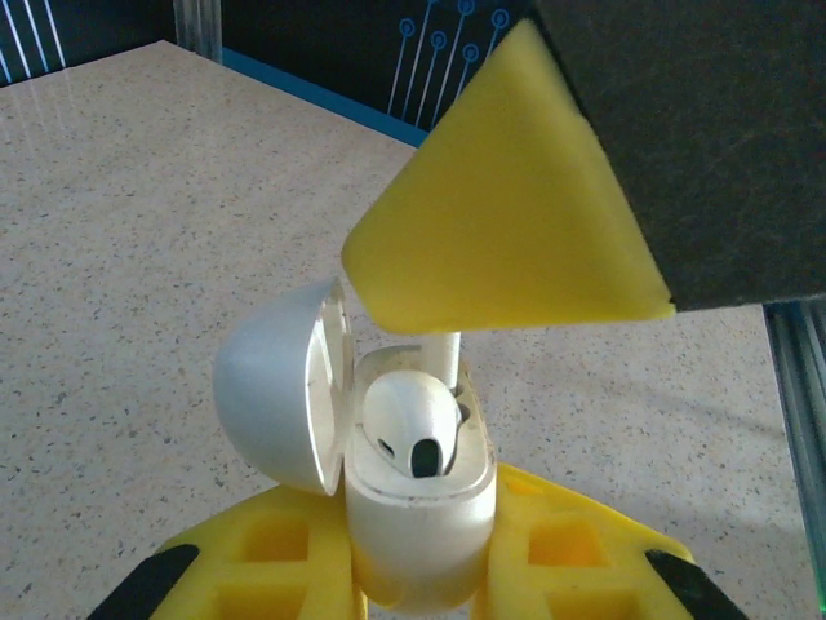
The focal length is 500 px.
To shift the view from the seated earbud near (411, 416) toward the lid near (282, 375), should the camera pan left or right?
left
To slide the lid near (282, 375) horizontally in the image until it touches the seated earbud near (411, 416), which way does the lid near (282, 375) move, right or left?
right
